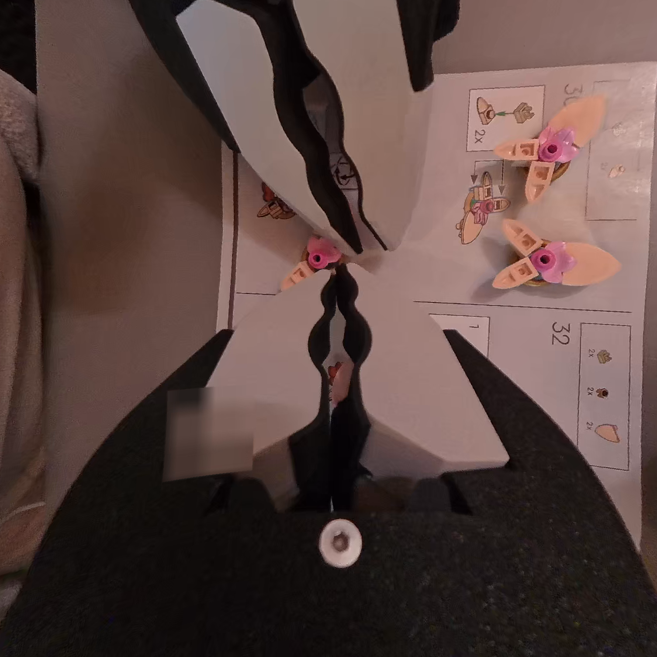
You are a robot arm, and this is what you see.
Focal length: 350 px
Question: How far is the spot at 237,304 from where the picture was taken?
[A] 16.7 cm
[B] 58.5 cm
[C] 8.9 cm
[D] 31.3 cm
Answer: A

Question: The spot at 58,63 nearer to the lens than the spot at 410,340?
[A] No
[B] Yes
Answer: A

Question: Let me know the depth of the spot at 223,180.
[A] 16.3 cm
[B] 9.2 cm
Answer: A

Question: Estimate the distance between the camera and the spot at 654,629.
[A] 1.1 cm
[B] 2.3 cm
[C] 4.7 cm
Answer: C

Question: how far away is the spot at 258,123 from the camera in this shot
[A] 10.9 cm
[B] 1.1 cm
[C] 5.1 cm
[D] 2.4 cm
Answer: A

